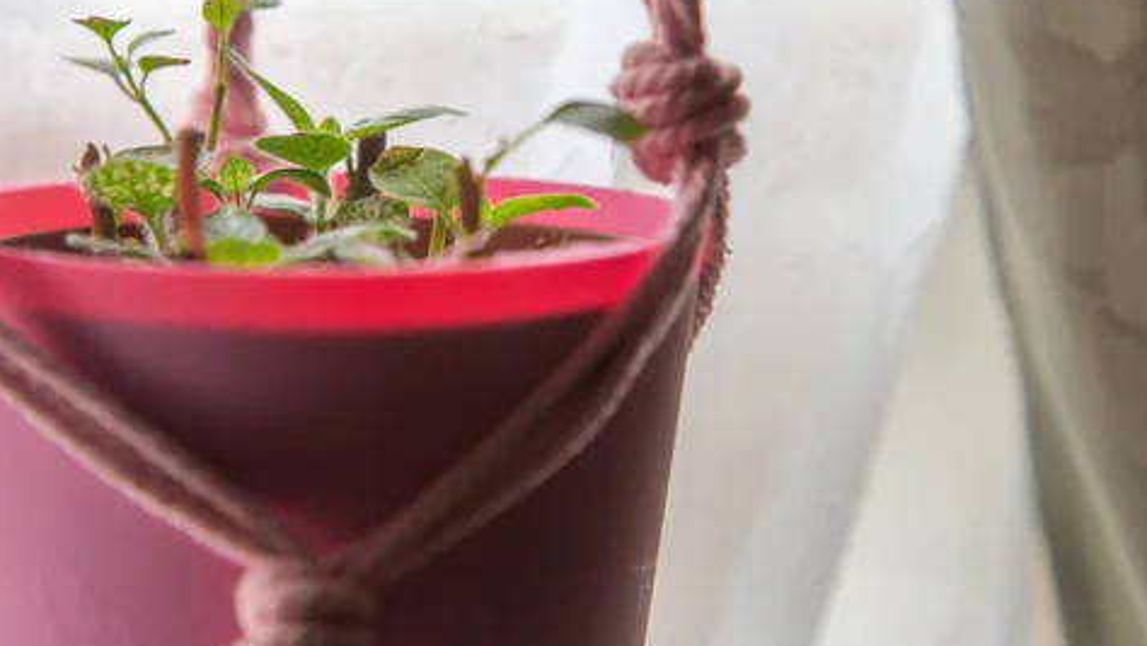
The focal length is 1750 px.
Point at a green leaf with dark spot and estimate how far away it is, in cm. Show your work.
Location: (352, 245)
Endpoints: (286, 252), (415, 235)
Size in pixels = √((415 - 286)² + (252 - 235)²) = 130 px
Actual size ≈ 2.3 cm
Depth = focal length × actual size / size in pixels = 1750 × 2.3 / 130 = 31.0 cm
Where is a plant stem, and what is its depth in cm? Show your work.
Location: (189, 194)
Endpoints: (185, 129), (192, 257)
Size in pixels = √((192 - 185)² + (257 - 129)²) = 128 px
Actual size ≈ 2.3 cm
Depth = focal length × actual size / size in pixels = 1750 × 2.3 / 128 = 31.4 cm
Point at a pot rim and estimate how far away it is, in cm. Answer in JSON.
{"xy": [313, 286], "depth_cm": 27.4}
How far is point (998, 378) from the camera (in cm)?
48.1
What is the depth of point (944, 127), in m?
0.45
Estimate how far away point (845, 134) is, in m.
0.44
